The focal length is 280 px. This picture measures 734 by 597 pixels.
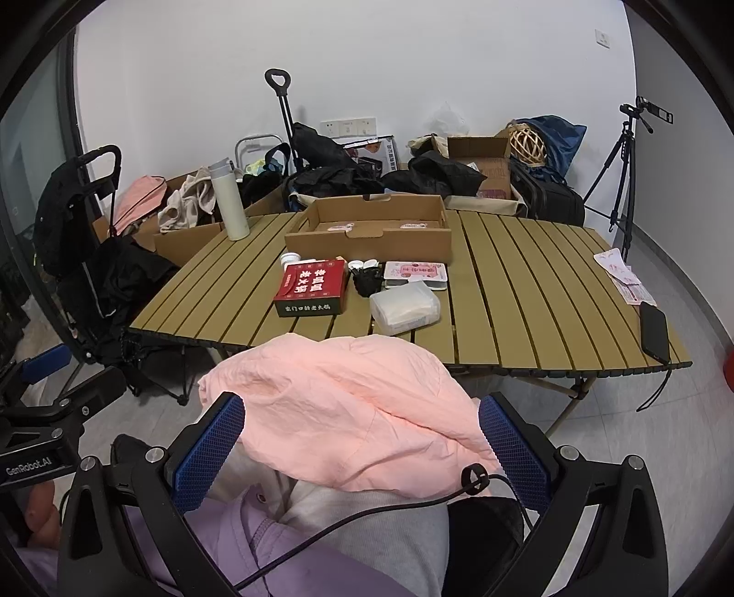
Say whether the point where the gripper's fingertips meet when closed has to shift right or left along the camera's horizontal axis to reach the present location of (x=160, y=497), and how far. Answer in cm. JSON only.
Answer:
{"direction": "left", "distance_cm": 5.1}

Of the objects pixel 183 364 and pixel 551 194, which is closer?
pixel 551 194

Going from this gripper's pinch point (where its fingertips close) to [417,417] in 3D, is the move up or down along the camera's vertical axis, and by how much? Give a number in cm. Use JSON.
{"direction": "down", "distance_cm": 5.5}

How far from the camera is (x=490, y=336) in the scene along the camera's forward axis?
14.42 inches

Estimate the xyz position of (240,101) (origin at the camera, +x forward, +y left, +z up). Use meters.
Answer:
(1.019, 0.603, 1.040)

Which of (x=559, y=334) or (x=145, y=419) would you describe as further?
(x=145, y=419)

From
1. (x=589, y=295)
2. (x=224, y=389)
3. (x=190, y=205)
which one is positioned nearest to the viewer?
(x=224, y=389)

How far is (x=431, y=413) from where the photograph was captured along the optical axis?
22.9 cm

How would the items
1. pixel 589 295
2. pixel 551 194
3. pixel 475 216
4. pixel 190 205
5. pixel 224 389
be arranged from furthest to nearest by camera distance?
1. pixel 190 205
2. pixel 551 194
3. pixel 475 216
4. pixel 589 295
5. pixel 224 389

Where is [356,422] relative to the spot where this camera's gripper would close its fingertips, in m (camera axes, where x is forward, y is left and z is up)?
(0.090, 0.006, -0.055)

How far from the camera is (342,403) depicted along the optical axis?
0.22 metres

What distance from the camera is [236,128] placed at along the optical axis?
1111 mm

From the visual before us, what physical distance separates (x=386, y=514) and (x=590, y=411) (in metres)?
0.90

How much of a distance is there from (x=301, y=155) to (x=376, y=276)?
811 mm

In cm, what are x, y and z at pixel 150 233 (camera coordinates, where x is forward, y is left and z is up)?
(98.7, 96.7, 35.3)

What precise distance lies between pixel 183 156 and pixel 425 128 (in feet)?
4.36

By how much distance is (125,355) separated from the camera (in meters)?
0.68

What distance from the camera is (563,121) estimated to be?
2.348 ft

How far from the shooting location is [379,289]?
18.07 inches

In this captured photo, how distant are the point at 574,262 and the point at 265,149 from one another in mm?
1353

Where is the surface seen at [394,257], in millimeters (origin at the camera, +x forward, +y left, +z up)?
(512, -60, 98)

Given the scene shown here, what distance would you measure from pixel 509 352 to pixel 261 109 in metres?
1.42

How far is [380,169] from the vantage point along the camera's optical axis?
109.0 centimetres

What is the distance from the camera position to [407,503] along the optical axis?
0.20 meters

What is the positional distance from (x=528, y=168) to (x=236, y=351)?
1171 millimetres

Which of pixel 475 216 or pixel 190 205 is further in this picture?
pixel 190 205

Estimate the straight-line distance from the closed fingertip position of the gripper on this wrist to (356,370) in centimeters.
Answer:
11.5
